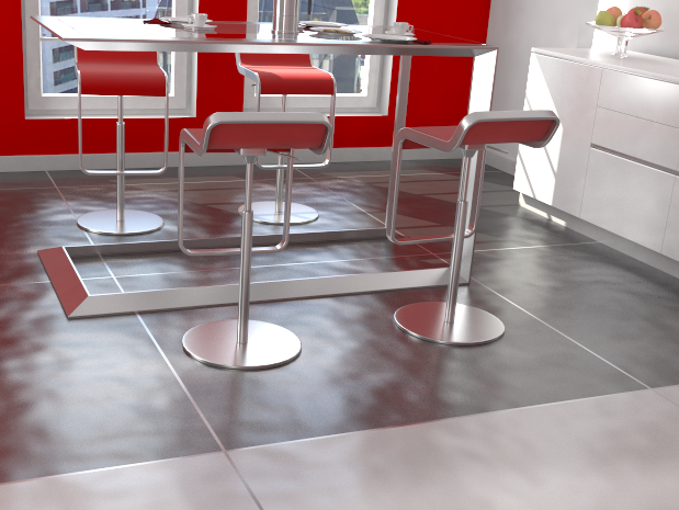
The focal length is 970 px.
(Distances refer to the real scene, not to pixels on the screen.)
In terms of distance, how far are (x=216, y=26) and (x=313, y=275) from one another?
1.10 m

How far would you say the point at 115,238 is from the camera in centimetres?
446

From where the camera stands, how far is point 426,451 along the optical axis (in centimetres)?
277

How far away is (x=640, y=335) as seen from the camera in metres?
3.77

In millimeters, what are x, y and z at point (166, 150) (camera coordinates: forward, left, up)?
(4466, 799, 480)

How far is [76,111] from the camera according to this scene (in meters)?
5.70

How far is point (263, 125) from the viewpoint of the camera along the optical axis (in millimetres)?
2957

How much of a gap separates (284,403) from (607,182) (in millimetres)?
2485

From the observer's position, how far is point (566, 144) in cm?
509

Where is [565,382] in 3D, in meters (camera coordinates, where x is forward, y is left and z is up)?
(3.30, -0.76, -0.43)

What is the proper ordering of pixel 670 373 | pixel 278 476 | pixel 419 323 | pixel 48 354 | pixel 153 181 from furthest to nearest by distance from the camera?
1. pixel 153 181
2. pixel 419 323
3. pixel 670 373
4. pixel 48 354
5. pixel 278 476

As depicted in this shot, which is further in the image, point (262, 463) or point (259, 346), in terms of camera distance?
point (259, 346)

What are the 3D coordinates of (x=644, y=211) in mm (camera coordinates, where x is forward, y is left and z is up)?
(4593, -1421, 204)

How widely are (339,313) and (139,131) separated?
8.26ft

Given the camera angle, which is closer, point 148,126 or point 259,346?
point 259,346

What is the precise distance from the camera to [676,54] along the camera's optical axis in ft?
17.3

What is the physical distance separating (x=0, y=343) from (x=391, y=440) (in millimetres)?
1388

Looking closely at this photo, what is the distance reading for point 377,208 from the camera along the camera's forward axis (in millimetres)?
5291

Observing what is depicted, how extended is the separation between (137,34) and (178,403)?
1355 mm

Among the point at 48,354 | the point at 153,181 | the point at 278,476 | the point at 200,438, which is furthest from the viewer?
the point at 153,181

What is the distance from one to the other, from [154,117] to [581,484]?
3.86m

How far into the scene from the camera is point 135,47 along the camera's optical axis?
336 centimetres

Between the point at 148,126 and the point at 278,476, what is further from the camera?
the point at 148,126
